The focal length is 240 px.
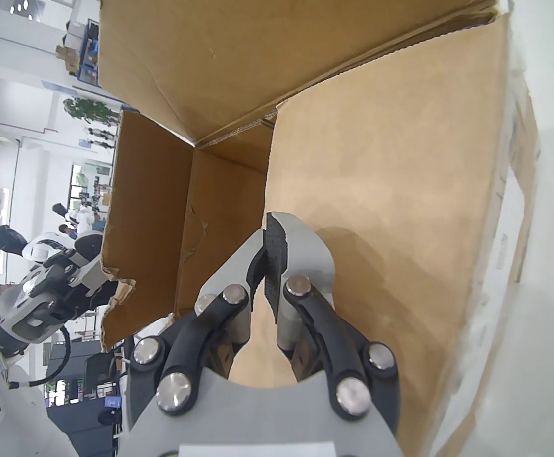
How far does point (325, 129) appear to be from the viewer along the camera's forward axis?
123 millimetres

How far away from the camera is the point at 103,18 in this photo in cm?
13.7

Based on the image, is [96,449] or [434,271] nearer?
[434,271]

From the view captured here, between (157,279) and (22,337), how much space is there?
0.431 feet

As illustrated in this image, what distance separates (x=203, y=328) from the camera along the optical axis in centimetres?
7.2

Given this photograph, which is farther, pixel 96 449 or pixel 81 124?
pixel 81 124

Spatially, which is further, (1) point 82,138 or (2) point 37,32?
(1) point 82,138

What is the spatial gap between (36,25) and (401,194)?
660.5 centimetres

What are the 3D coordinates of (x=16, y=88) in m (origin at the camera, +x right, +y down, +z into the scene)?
(-5.240, -2.830, 4.151)

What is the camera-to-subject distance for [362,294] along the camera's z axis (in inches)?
3.91

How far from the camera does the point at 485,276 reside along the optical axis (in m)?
0.08

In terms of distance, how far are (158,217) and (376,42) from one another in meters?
0.27

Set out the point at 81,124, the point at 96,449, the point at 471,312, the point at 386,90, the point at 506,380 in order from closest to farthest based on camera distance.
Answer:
the point at 471,312
the point at 386,90
the point at 506,380
the point at 96,449
the point at 81,124

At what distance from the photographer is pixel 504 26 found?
0.07 meters

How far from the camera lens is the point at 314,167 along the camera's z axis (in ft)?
0.41

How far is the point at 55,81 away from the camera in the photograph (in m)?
4.00

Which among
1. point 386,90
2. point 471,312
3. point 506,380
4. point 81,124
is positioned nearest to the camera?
point 471,312

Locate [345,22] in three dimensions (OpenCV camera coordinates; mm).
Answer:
(29, -88, 99)

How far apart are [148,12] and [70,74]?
20.340ft

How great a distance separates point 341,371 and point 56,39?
6.53 m

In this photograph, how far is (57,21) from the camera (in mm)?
3937

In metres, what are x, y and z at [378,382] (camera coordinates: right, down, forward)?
(0.027, 0.042, 0.063)
